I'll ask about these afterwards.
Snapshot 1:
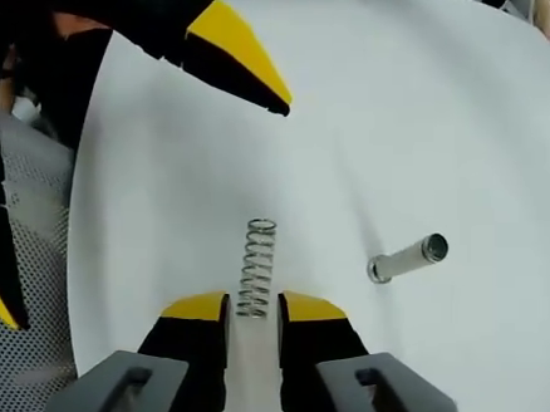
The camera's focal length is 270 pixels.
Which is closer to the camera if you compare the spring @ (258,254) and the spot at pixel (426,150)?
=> the spring @ (258,254)
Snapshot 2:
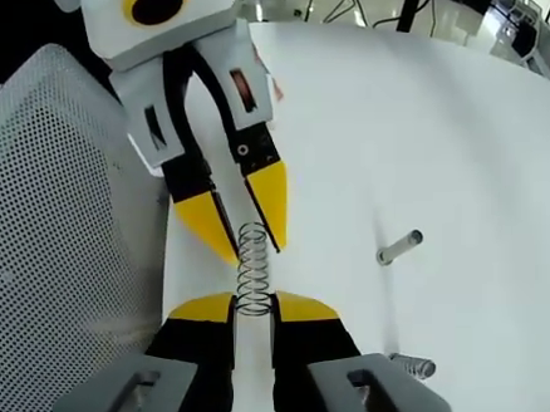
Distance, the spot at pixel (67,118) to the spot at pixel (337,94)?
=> 0.298 meters
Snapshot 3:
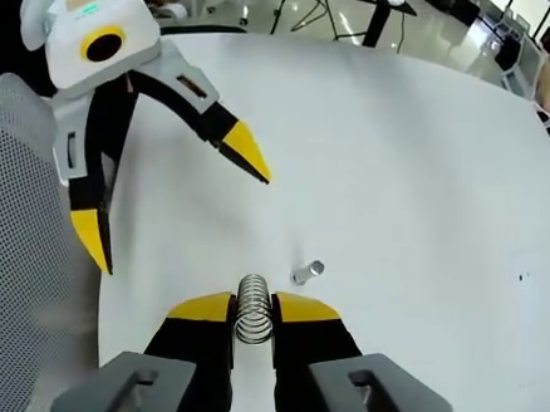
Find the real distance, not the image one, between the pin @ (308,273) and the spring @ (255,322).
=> 0.101 meters
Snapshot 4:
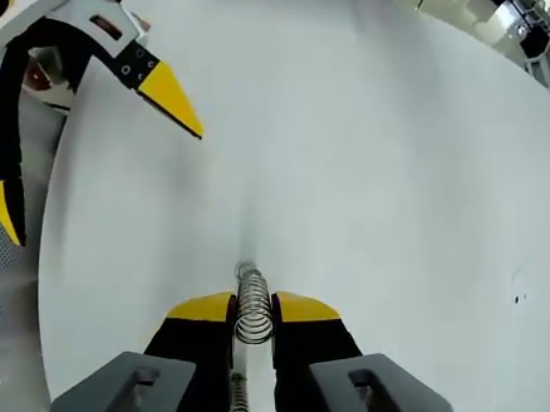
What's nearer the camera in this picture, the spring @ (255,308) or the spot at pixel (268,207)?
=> the spring @ (255,308)
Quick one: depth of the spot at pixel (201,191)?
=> 0.209 meters
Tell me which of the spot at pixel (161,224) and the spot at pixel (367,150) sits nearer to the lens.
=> the spot at pixel (161,224)
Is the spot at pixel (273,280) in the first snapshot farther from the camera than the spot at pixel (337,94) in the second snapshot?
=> nope
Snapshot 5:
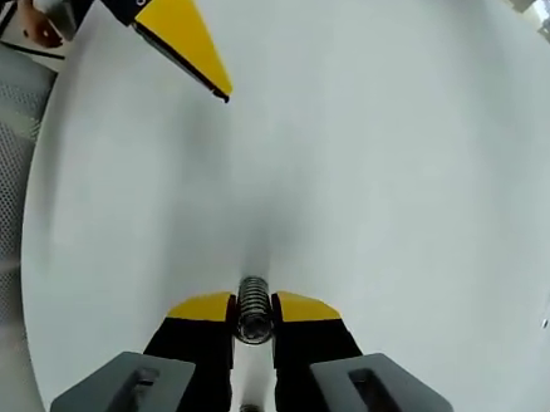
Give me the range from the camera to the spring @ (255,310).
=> 0.106 meters
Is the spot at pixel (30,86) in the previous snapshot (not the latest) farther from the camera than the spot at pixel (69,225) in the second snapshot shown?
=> yep
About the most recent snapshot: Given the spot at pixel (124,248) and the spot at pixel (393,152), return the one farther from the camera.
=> the spot at pixel (393,152)
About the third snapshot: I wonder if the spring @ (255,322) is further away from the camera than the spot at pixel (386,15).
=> nope
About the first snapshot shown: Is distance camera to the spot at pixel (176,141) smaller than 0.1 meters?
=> nope
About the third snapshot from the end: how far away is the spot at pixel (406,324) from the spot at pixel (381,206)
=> 0.140 meters
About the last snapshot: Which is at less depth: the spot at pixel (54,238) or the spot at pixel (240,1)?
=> the spot at pixel (54,238)
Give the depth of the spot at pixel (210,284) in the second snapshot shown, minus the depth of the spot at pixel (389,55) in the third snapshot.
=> -0.240 meters
